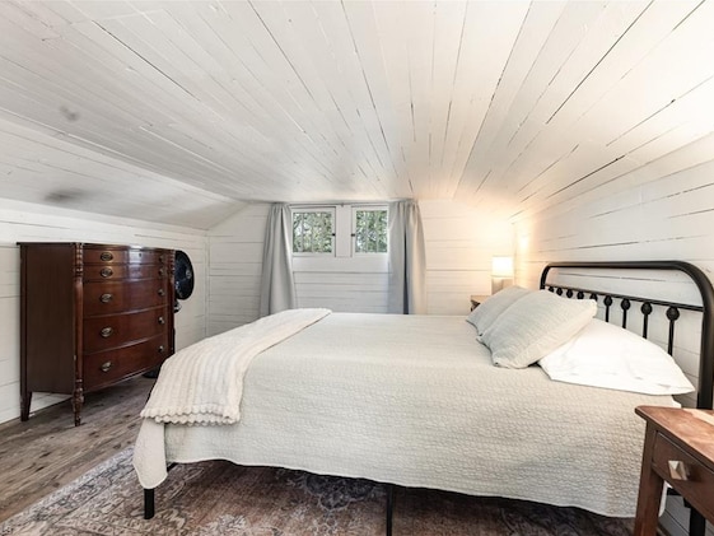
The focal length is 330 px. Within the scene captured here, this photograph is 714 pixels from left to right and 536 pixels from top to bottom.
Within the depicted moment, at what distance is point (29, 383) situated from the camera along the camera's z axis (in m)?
2.42

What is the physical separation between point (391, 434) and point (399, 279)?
8.83 feet

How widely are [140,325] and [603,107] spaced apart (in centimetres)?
335

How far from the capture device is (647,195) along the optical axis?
5.02ft

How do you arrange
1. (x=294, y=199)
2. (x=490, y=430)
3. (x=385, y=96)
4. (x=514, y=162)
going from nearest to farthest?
1. (x=490, y=430)
2. (x=385, y=96)
3. (x=514, y=162)
4. (x=294, y=199)

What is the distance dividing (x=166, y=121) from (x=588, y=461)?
2.52m

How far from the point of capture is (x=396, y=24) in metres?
1.08

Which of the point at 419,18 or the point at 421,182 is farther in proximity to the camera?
the point at 421,182

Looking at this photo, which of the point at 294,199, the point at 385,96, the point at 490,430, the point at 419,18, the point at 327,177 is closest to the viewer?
the point at 419,18

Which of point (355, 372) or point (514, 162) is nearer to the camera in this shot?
point (355, 372)

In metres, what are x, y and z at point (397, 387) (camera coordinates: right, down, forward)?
(0.17, 0.50, 1.38)

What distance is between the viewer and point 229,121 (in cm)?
186

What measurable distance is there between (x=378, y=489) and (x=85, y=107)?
2420 millimetres

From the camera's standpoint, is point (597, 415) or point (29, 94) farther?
point (29, 94)

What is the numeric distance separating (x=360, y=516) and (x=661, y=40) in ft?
6.68

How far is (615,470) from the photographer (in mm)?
1161

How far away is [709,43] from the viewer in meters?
0.83

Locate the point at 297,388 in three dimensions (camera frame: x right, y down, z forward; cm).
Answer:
(-26, 53, 146)

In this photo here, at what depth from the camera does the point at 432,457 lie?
1328 millimetres

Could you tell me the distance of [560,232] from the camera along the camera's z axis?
8.12ft

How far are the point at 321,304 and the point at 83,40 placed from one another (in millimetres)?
3392

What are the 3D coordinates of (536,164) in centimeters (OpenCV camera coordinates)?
(109, -62, 198)

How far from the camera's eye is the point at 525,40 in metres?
1.08
